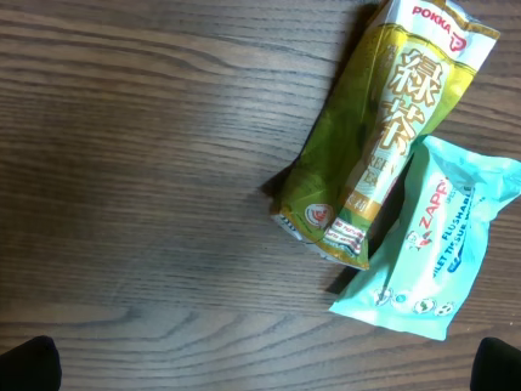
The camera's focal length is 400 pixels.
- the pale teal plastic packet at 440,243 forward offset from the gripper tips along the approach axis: 12.1cm
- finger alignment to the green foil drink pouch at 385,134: right: 5.6cm and up: 3.0cm
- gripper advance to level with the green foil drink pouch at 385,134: 10.1cm
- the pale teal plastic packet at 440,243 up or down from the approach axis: down
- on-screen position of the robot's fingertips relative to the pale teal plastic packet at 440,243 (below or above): below
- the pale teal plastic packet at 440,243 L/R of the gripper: right
